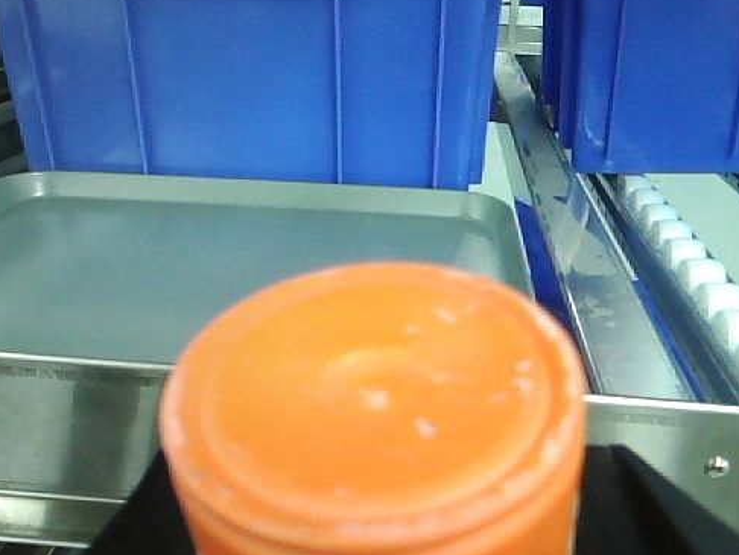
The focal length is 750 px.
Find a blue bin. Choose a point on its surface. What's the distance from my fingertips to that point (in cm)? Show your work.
Where the fingertips would meet: pixel (383, 480), depth ≈ 12.0 cm
Blue bin: pixel (330, 67), depth ≈ 48.5 cm
Ahead = object depth - fingertip depth = 48.5 - 12.0 = 36.5 cm
Right of the fingertips ≈ -3.4 cm
Down from the fingertips ≈ -17.6 cm
Straight-line distance = √(ahead² + right² + down²) = √(36.5² + (-3.4)² + (-17.6)²) = 40.7 cm
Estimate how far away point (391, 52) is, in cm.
47.7
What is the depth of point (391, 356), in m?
0.082
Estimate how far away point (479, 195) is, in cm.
50.5
